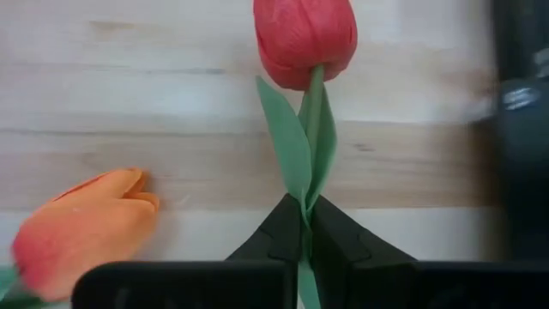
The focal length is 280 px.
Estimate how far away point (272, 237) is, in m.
0.069
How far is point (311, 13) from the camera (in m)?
0.084
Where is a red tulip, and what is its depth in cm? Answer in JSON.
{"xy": [305, 28], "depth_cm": 8.4}
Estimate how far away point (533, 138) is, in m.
0.120
